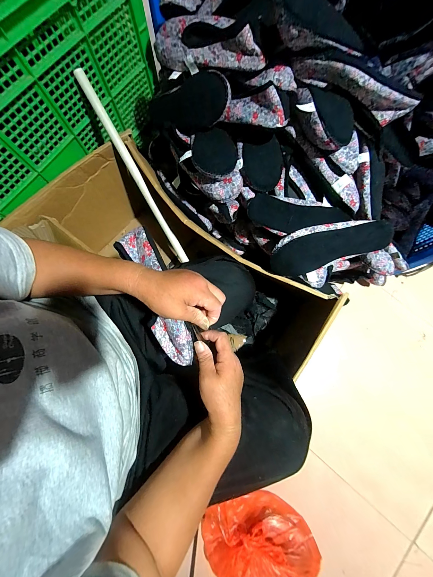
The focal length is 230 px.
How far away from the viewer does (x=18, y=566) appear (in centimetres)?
17.1

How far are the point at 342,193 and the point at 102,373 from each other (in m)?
0.582

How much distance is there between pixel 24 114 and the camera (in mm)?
510

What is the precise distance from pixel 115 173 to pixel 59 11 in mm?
311

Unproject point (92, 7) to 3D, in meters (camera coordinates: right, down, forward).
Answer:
(-0.271, -0.614, 0.501)

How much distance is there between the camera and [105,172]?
26.55 inches

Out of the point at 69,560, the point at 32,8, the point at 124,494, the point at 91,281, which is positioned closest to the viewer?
the point at 69,560

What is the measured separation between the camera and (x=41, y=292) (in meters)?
0.338

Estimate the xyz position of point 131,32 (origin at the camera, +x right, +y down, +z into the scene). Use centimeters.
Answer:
(-22.4, -67.2, 60.3)

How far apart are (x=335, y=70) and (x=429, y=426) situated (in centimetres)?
110.3

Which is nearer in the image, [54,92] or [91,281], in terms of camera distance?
[91,281]

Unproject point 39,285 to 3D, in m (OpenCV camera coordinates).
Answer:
(-0.249, -0.005, 0.322)

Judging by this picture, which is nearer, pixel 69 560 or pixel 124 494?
pixel 69 560

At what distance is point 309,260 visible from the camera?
1.714 ft

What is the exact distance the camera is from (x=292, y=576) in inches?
23.60

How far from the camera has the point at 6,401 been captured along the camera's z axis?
0.199m

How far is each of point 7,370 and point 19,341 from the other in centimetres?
2.9

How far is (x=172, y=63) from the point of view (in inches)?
18.95

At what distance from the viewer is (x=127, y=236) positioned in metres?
0.411

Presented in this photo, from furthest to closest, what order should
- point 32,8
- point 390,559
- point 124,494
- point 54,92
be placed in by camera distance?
point 390,559 > point 54,92 > point 32,8 > point 124,494

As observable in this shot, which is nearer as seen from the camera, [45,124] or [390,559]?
[45,124]

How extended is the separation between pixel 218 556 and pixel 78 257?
85.8 cm

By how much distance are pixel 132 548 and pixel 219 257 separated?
475 millimetres
